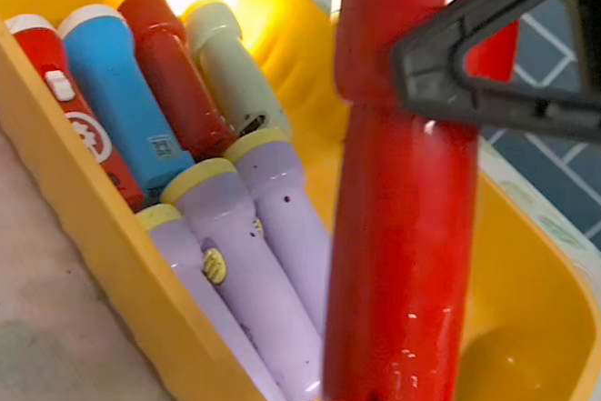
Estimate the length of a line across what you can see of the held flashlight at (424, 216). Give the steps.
True size: about 3.4 cm
Endpoints: (335, 208), (474, 221)
Size in pixels = sqrt((474 - 335)^2 + (221 - 208)^2) = 140 px
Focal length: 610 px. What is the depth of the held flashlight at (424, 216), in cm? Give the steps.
Depth = focal length * true size / size in pixels = 610 * 3.4 / 140 = 14.8 cm
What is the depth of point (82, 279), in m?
0.30
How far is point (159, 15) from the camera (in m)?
0.39
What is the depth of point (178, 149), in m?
0.33
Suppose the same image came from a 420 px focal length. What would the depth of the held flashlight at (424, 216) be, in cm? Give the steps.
Depth = focal length * true size / size in pixels = 420 * 3.4 / 140 = 10.2 cm
